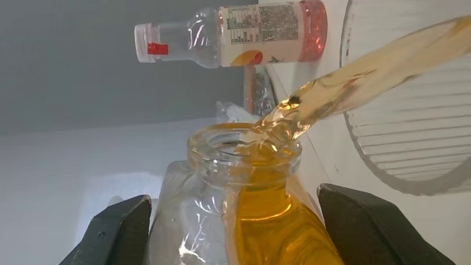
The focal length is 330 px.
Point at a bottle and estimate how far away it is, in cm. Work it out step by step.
Location: (271, 33)
Edge pixels: (135, 42), (326, 29)
Apparent size = √((326 − 135)² + (42 − 29)²) = 191 px
Physical size ≈ 19.3 cm
Distance from the camera = focal length × physical size ÷ apparent size = 330 × 19.3 ÷ 191 = 33.3 cm
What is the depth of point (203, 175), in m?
0.093
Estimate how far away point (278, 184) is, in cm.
9.3
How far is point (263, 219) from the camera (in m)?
0.088
